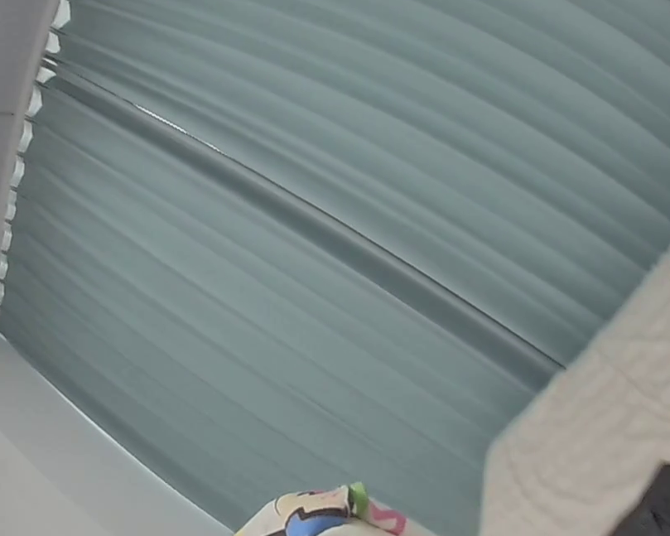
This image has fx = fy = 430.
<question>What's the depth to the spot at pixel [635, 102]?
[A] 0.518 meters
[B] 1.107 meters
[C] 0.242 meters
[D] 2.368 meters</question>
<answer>B</answer>
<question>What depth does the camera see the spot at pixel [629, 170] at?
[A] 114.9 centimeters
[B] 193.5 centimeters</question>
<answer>A</answer>
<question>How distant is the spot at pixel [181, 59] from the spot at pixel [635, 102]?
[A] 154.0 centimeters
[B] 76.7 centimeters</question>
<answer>A</answer>
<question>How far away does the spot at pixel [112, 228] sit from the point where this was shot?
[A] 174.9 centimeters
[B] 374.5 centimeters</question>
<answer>A</answer>
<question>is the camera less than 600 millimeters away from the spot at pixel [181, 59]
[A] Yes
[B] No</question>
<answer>B</answer>
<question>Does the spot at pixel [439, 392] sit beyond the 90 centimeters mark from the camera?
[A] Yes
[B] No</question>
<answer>A</answer>
